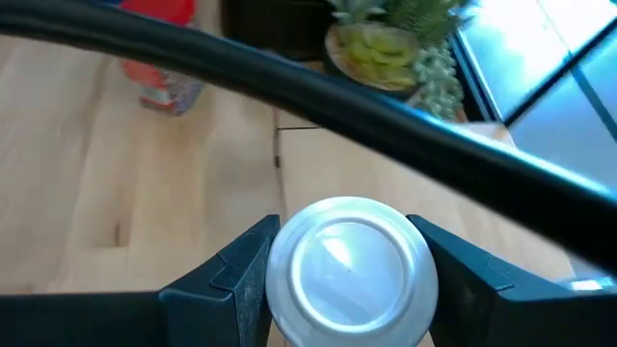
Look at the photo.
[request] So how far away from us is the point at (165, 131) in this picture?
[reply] Maybe 27.8 cm.
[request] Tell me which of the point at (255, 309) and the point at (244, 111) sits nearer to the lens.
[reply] Going with the point at (255, 309).
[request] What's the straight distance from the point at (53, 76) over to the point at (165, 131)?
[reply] About 12.5 cm apart.
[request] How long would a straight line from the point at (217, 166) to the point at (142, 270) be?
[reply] It's about 9.7 cm.
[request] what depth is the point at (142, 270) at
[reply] Approximately 22.3 cm.
